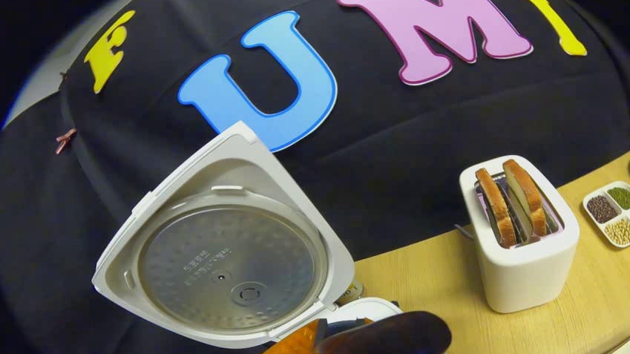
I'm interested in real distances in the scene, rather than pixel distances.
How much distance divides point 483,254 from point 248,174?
0.259m

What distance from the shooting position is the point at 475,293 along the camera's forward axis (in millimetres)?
273

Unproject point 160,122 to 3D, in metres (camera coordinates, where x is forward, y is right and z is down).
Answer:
(0.477, -0.373, -0.167)

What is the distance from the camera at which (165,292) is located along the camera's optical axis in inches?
7.18

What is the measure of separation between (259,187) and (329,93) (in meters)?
0.322

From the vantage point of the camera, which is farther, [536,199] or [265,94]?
[265,94]

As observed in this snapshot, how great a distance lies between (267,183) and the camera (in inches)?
7.01

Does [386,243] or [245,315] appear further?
[386,243]

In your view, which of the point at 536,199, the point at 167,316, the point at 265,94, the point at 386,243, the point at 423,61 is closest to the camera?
the point at 536,199

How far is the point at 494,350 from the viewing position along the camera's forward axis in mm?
166

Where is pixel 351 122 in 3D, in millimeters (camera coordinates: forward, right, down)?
(453, 68, -123)

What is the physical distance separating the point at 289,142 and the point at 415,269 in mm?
384

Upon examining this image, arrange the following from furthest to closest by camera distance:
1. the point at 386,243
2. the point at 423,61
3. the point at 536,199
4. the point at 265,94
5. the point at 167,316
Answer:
1. the point at 386,243
2. the point at 265,94
3. the point at 423,61
4. the point at 167,316
5. the point at 536,199

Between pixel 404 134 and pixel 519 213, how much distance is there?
11.03 inches

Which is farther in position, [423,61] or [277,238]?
[423,61]

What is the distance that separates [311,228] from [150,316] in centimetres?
21.9

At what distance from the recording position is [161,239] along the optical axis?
16.8 cm

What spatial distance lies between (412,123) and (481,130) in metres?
0.156

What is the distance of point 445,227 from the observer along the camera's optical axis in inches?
19.93

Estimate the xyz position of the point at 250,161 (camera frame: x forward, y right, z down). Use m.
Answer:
(0.165, -0.046, -0.013)

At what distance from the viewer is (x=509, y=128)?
0.384 metres

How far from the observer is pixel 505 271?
0.564 ft

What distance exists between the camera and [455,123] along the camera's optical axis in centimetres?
41.2
